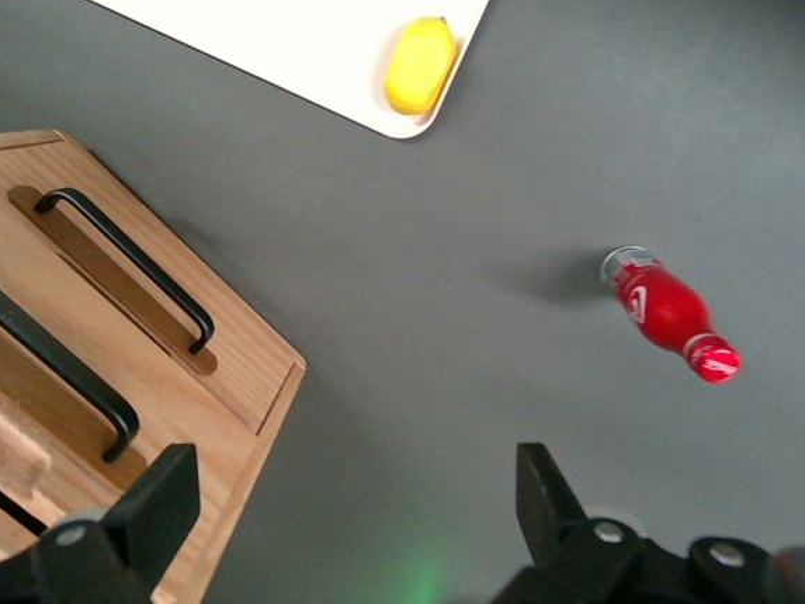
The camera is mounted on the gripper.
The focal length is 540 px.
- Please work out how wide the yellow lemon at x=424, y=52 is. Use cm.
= 4.9
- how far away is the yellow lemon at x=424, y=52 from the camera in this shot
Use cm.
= 43.6
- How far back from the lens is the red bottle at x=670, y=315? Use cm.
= 40.8
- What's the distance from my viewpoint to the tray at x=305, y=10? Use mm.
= 473
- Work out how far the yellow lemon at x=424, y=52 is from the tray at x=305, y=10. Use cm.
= 12.0
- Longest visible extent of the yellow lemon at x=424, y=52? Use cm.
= 8.1
